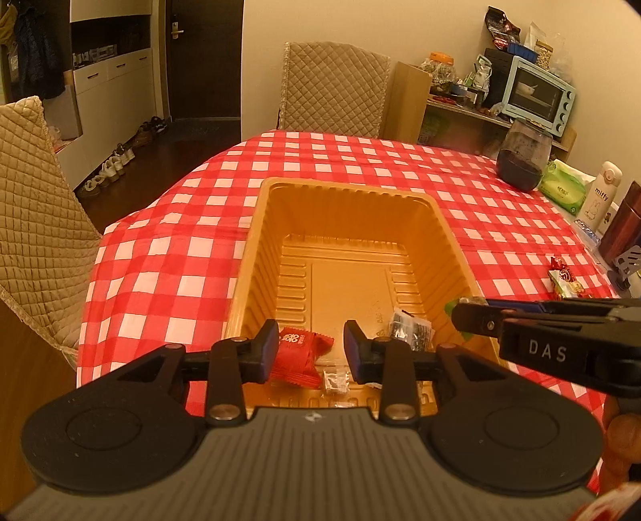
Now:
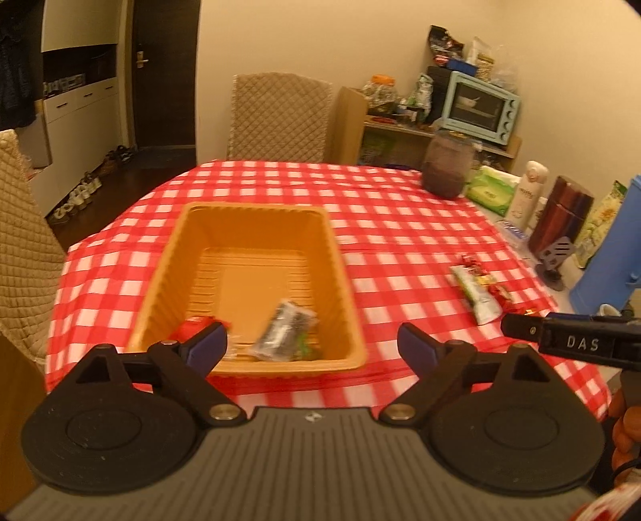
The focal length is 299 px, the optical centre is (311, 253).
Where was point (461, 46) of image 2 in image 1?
[518, 31]
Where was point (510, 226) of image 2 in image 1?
[585, 227]
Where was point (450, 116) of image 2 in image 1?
[509, 102]
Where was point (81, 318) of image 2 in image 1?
[123, 326]
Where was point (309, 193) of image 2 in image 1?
[391, 174]
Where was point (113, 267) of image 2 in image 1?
[165, 256]
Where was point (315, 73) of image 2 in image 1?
[370, 46]
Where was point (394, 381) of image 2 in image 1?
hidden
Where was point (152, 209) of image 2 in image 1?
[208, 183]
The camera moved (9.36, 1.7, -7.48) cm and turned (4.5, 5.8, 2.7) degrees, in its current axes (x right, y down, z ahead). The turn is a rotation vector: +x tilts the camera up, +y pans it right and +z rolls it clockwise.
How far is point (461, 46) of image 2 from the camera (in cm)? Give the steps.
In image 1: (518, 31)
Lens distortion: too large to triangulate
Depth by eye ≈ 122.2 cm
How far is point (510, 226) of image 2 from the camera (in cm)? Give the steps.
In image 1: (585, 227)
Lens distortion: too large to triangulate
Depth by eye ≈ 60.0 cm
